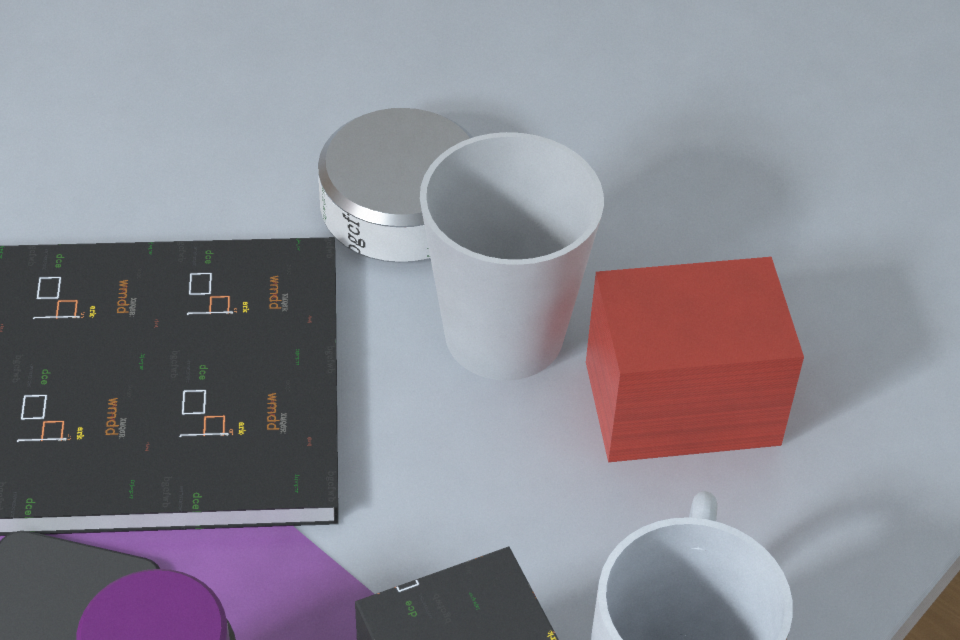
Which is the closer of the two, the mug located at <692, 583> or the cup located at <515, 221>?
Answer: the mug
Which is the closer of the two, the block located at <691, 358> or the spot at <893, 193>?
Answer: the block located at <691, 358>
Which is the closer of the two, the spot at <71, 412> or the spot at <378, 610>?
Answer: the spot at <378, 610>
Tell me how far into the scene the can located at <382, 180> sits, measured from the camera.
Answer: 35.9 inches
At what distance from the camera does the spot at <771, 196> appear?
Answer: 37.8 inches
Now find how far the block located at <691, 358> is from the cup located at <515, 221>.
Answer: 5.0 inches
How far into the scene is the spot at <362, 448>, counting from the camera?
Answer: 33.4 inches
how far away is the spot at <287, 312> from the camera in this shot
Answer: 34.6 inches
